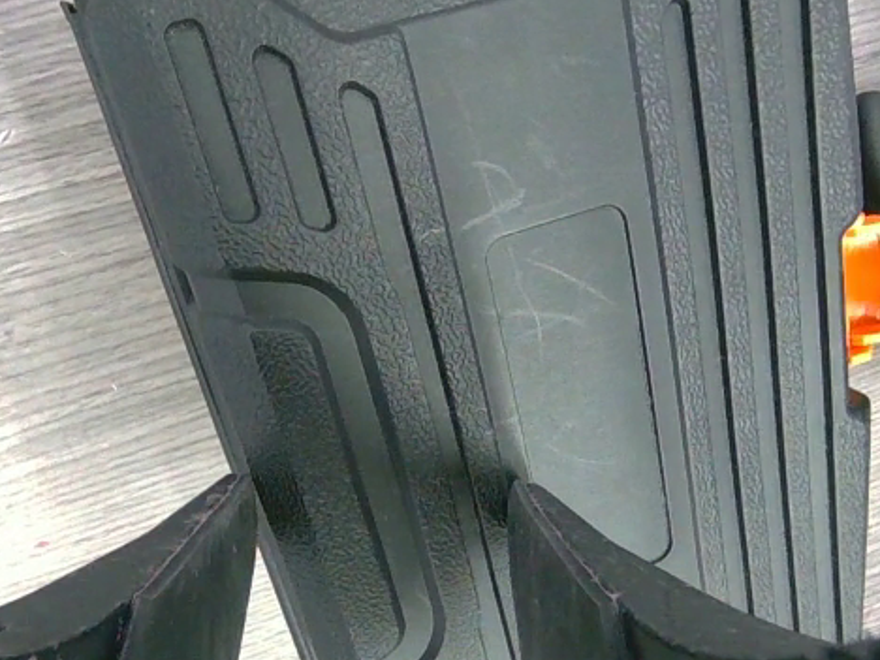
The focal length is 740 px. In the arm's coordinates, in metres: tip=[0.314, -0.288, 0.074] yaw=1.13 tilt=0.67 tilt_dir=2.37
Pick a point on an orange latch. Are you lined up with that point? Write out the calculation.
Orange latch: pixel (869, 264)
Going straight down, the gripper lands at: (376, 493)
Offset right in the image ≈ 0.122 m
Offset up in the image ≈ 0.046 m
Image right, in the arm's axes = (cos(yaw), sin(yaw)) = (cos(1.13), sin(1.13)) = (0.427, 0.904)
Image up, in the arm's axes = (-sin(yaw), cos(yaw)) = (-0.904, 0.427)
Move = offset right × image right + offset up × image up = 0.122 × (0.427, 0.904) + 0.046 × (-0.904, 0.427) = (0.011, 0.130) m
Target = tip + move = (0.314, -0.288) + (0.011, 0.130) = (0.325, -0.158) m
Length of the move = √(0.011² + 0.130²) = 0.130 m
Lined up (within 0.02 m)? 0.130 ≥ 0.02, so no
